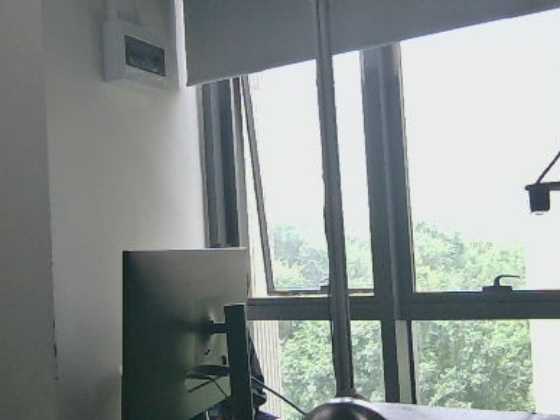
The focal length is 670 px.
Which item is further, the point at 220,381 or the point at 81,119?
the point at 81,119

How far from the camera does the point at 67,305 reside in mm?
2439

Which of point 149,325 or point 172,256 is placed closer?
point 149,325

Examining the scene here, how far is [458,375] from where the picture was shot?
2825 millimetres

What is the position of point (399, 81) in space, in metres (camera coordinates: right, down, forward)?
(0.529, -0.570, 2.975)

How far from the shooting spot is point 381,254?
115.29 inches

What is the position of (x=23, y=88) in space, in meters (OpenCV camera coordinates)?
(-0.945, -0.447, 2.520)

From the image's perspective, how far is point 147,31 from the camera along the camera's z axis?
9.859 ft

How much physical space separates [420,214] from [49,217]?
1.519 m

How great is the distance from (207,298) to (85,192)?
1.399 metres

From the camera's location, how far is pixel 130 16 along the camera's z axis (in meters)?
2.981

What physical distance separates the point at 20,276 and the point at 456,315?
1.730m

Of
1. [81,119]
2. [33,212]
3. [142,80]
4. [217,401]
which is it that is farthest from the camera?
[142,80]

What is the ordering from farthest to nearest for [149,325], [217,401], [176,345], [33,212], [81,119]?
[81,119], [33,212], [217,401], [176,345], [149,325]

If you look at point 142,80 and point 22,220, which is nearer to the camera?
point 22,220

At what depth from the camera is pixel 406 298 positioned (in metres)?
2.912

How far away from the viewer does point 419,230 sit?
9.574 ft

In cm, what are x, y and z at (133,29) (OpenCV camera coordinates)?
(-62.5, -77.1, 290.8)

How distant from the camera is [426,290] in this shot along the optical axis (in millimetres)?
2896

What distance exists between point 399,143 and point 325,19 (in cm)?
146.3

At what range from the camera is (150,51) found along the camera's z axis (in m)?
3.006

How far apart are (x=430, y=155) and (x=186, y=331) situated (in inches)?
74.27

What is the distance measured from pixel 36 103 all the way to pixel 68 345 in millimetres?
887
